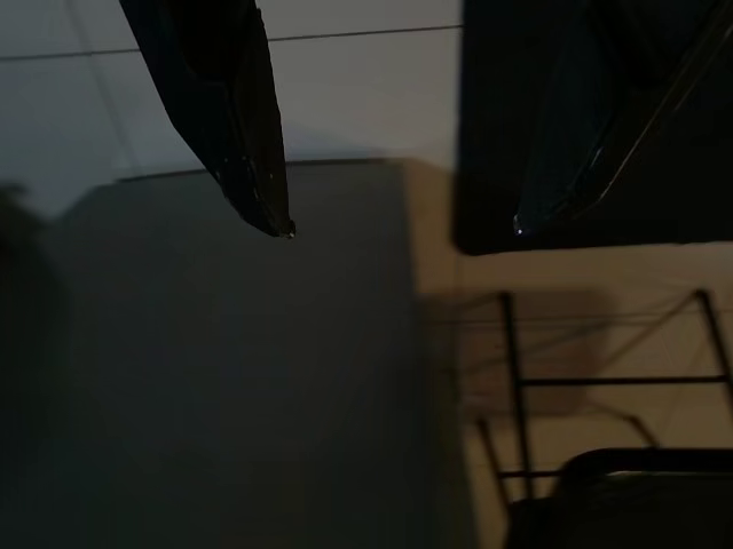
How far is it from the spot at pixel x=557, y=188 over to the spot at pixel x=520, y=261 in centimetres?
About 78 centimeters.
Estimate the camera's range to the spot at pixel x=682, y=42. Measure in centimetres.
Somewhere near 6 centimeters.
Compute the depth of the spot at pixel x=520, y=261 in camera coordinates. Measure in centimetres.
I'd say 83 centimeters.
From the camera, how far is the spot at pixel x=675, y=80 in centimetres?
The camera is 7 centimeters from the spot at pixel x=675, y=80.
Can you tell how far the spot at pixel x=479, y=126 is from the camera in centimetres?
Maybe 69 centimeters.
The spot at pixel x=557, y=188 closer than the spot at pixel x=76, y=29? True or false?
True.
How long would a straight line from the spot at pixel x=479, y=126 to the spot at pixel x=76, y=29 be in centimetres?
Around 61 centimeters, point to point.
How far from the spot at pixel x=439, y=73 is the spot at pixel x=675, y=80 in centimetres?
It comes to 65 centimeters.
